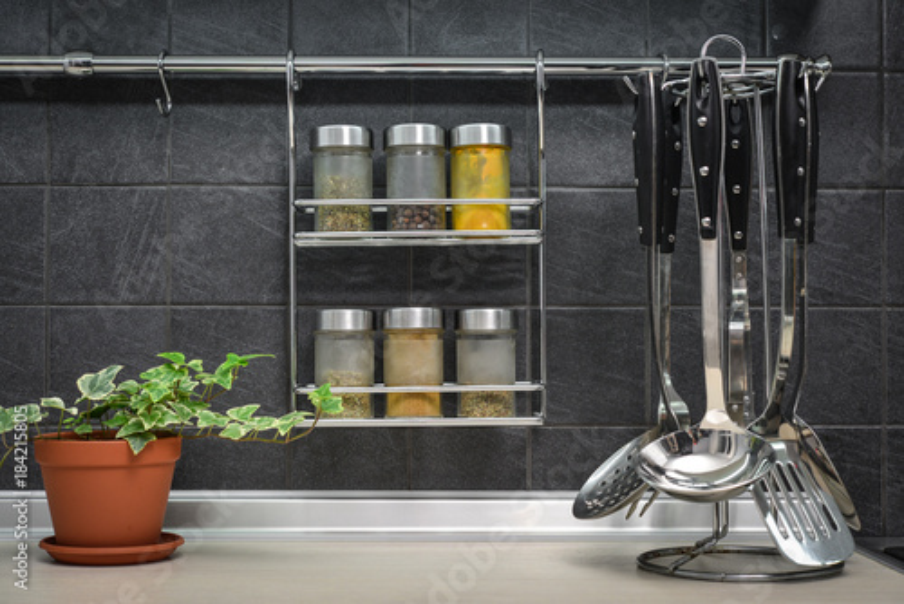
Operator: Before the grasp: does the terracotta flower pot fit within a 0.06m grip aperture? (yes/no)
Robot: No
Operator: So how long's the jar of dried herbs at (x=480, y=174)? Answer in a sentence.
Robot: The span of the jar of dried herbs at (x=480, y=174) along its longest direction is 0.084m.
Operator: Between the stainless steel utensil at (x=780, y=422) and the clay pot saucer, who has larger size in reality? Answer in a sentence.
Robot: Comparing the real dimensions of the stainless steel utensil at (x=780, y=422) and the clay pot saucer, the bigger is the stainless steel utensil.
Operator: The jar of dried herbs at (x=480, y=174) less wide than 0.023m? (yes/no)
Robot: No
